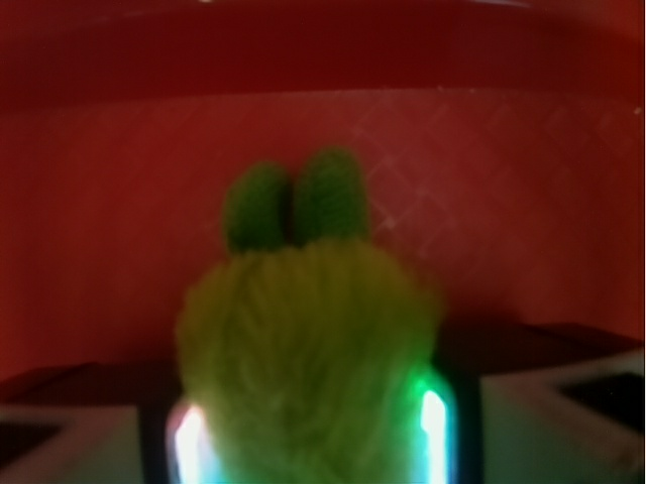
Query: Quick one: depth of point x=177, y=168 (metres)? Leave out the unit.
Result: 0.06
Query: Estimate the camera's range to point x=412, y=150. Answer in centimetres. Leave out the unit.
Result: 6
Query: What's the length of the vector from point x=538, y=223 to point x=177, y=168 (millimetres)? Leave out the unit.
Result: 71
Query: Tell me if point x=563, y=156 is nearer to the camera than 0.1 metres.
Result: yes
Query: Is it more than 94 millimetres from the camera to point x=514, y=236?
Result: no
